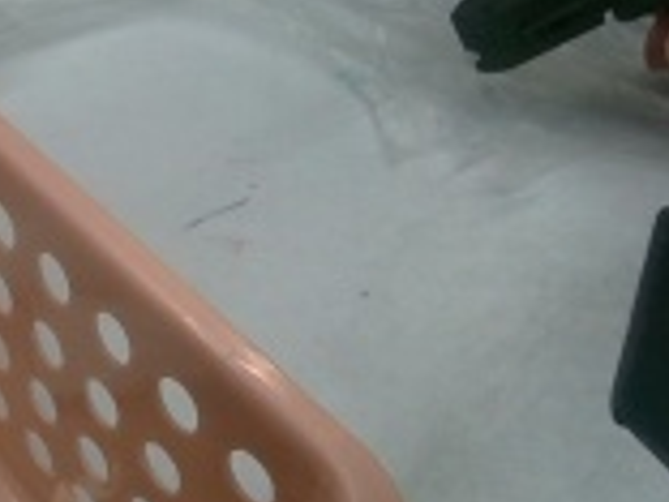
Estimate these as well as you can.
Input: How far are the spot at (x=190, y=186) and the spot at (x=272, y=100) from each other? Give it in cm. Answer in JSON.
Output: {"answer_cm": 5.0}
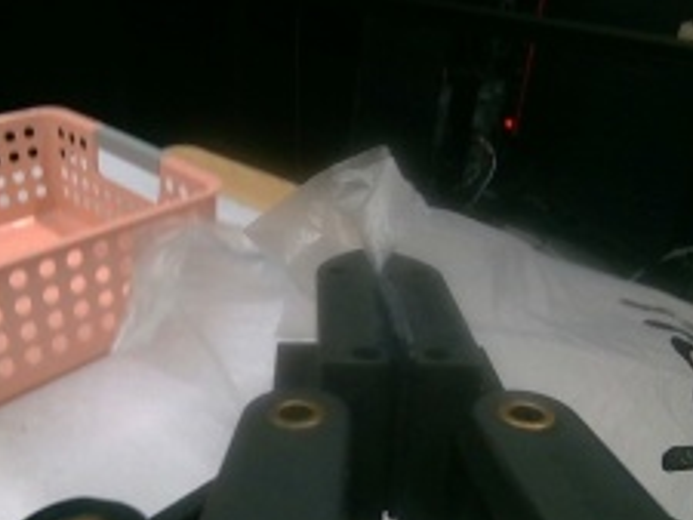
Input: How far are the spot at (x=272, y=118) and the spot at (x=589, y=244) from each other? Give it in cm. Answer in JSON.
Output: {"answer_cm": 94.5}
